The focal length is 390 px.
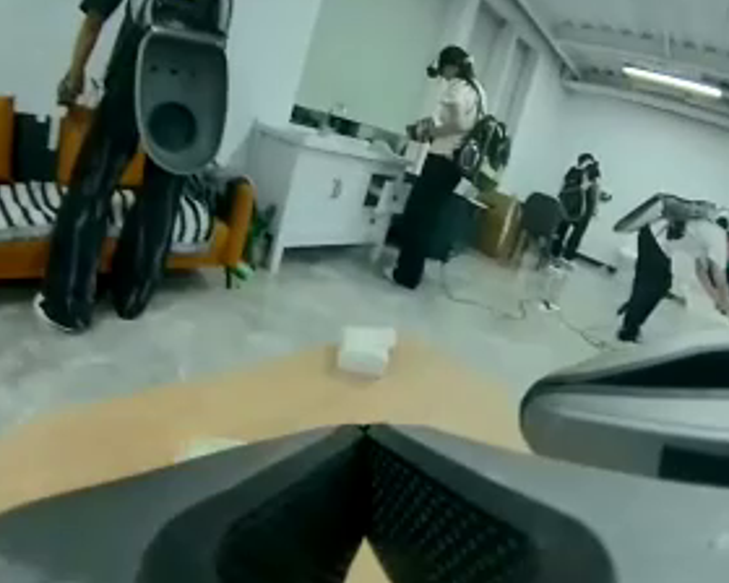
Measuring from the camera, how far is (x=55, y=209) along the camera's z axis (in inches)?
46.43

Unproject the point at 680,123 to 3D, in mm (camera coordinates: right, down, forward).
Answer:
(3970, -1936, 3826)

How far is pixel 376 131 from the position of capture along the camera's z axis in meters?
3.025

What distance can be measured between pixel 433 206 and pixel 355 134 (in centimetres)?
103.6

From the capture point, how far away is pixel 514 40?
11.746ft

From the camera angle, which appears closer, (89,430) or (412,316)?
(89,430)

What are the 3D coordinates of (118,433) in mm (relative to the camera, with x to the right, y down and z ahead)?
(-328, 202, 476)

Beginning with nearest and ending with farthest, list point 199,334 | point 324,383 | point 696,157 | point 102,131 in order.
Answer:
point 324,383 → point 102,131 → point 199,334 → point 696,157

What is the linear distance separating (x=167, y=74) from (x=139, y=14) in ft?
0.676

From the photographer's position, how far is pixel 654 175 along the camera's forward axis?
4.128m

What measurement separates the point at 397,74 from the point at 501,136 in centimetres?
133.2

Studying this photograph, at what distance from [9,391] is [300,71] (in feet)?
7.095

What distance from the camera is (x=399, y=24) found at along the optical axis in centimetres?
263.2

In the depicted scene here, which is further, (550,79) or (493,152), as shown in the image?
(550,79)

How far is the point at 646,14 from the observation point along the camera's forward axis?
2635 millimetres

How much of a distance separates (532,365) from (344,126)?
82.12 inches

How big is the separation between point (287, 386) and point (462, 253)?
10.959 feet

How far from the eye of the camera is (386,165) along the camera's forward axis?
241.6cm

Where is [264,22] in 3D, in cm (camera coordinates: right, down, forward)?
(-56.0, -148.3, 181.5)

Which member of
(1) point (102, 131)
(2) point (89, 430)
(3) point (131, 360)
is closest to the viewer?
(2) point (89, 430)

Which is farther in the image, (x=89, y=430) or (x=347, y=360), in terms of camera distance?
(x=347, y=360)

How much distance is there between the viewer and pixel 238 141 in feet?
6.895

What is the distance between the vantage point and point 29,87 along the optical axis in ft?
4.057
